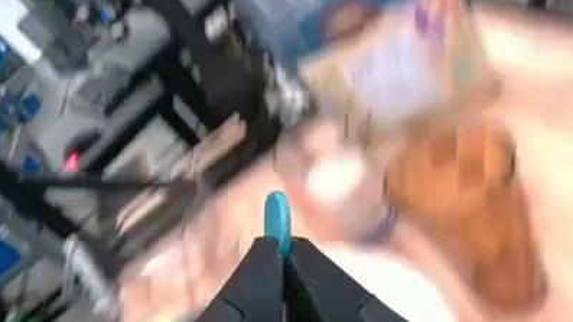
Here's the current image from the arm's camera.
Between point x=451, y=109 and point x=215, y=237, what's the distance? [centimeters] Tell me briefly.
Somewhere around 38.7 cm.
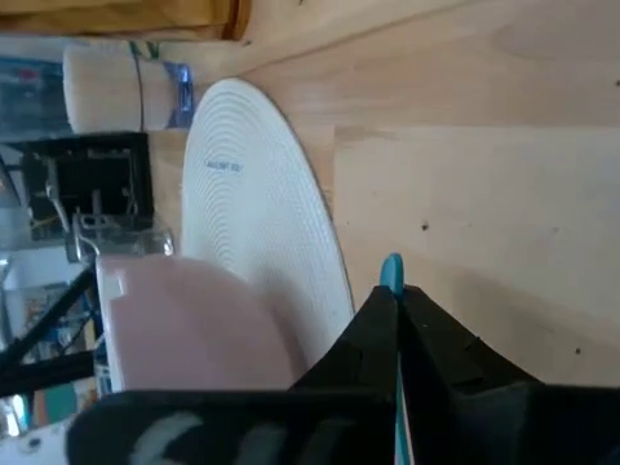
Between point x=497, y=346 and point x=62, y=142, what's the distance? [centimeters] Tell me briefly.
Somewhere around 65.2 cm.
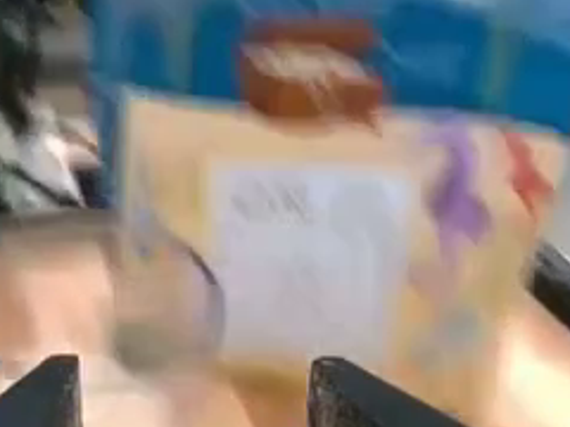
Between point x=350, y=288 and point x=214, y=404, what's the distance? [centimeters] Tell me briefly.
Somewhere around 10.0 cm.
